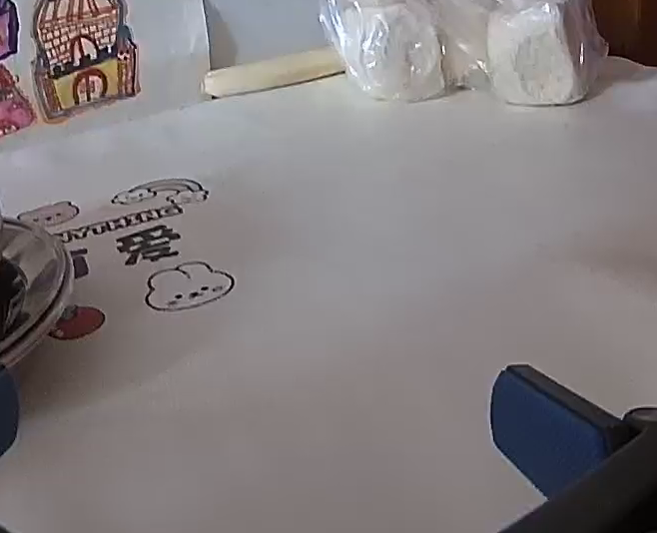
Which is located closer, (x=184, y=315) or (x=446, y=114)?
(x=184, y=315)

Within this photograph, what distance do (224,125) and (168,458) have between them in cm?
33.6

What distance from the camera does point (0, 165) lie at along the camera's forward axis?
499mm

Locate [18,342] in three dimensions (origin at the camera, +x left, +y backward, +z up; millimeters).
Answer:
(110, -248, -29)

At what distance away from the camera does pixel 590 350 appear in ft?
0.887

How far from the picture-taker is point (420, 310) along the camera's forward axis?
30.7 centimetres

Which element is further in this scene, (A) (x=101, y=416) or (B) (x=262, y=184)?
(B) (x=262, y=184)

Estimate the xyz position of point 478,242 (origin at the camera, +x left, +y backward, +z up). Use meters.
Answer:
(-0.073, -0.355, 0.011)

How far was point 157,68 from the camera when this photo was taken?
56.2 centimetres

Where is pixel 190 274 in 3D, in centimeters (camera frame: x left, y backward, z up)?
(6.6, -35.0, -0.4)

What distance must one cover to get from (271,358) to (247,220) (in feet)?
0.418

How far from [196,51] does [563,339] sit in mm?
408

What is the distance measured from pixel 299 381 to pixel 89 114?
1.200ft

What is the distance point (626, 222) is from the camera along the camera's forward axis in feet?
1.166

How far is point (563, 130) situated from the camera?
472mm

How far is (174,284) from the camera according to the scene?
341mm

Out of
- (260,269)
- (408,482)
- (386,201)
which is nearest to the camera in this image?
(408,482)

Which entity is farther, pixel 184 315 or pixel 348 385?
pixel 184 315

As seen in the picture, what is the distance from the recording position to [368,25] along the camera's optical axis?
1.726 ft

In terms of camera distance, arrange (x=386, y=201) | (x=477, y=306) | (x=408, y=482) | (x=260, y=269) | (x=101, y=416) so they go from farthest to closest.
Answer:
(x=386, y=201)
(x=260, y=269)
(x=477, y=306)
(x=101, y=416)
(x=408, y=482)

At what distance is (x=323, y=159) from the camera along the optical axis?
0.466m

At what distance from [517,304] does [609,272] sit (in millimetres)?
50

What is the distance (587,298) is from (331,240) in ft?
0.432
